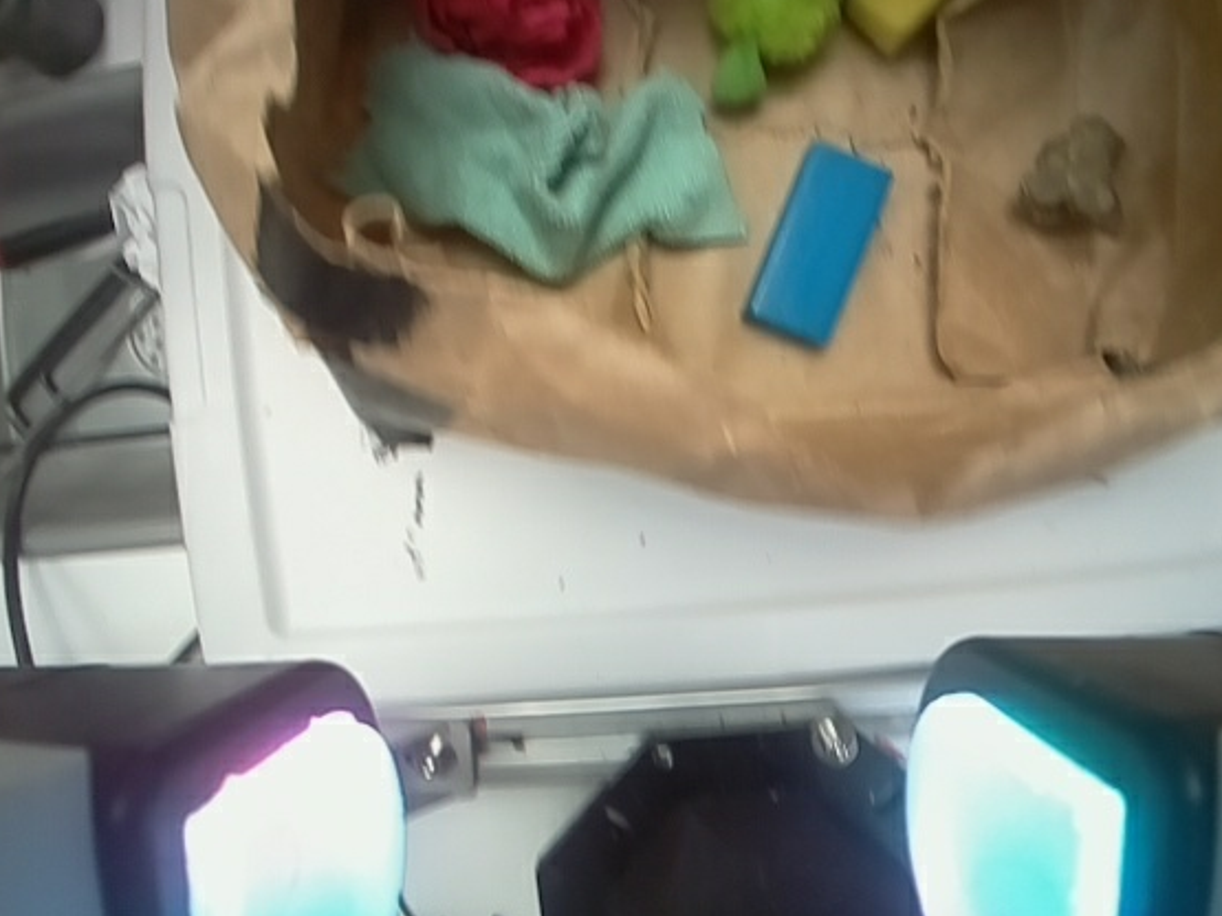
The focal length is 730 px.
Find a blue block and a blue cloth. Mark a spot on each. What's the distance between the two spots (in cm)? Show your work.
Blue block: at (831, 212), depth ~ 24.9 cm
Blue cloth: at (553, 177), depth ~ 23.3 cm
Gap in the image plane ~ 9.4 cm
Depth gap = 24.9 - 23.3 = 1.6 cm
Total distance = sqrt(gap in the image plane**2 + depth gap**2) = sqrt(9.4**2 + 1.6**2) = 9.5 cm
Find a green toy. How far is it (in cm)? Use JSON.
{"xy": [773, 3], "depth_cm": 22.9}
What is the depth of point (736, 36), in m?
0.245
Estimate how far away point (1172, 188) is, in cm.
22.4
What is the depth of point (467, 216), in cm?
23.7
